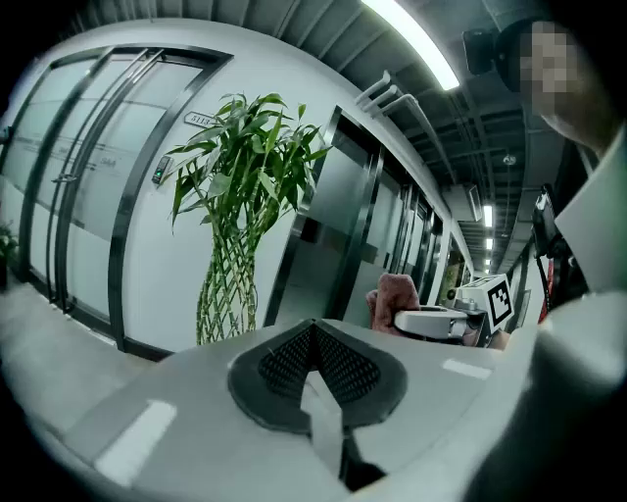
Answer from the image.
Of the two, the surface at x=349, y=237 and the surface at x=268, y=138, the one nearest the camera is the surface at x=268, y=138.
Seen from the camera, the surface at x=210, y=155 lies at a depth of 379mm.
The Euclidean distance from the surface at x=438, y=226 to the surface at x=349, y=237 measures 2568mm.
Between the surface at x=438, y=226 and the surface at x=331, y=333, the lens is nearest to the surface at x=331, y=333.
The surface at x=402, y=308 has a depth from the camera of 172mm.
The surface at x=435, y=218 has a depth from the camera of 2430mm.
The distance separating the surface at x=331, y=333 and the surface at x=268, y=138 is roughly 596mm.
